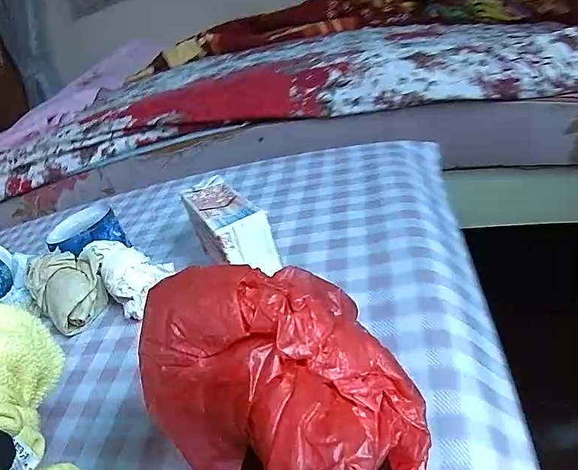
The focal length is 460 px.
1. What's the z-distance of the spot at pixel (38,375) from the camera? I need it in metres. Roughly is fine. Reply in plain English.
The distance between the lens and the spot at pixel (38,375) is 0.17 m.
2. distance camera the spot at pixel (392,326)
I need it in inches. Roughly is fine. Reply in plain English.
The distance from the camera to the spot at pixel (392,326) is 10 in.
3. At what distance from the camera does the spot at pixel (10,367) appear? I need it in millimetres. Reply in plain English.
From the viewpoint of this photo, the spot at pixel (10,367) is 161 mm away.
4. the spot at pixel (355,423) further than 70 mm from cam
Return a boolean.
True
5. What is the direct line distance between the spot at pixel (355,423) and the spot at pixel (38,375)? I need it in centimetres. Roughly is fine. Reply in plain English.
Taking depth into account, the spot at pixel (355,423) and the spot at pixel (38,375) are 15 cm apart.
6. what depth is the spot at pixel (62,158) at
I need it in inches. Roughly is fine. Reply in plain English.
Looking through the camera, the spot at pixel (62,158) is about 26 in away.
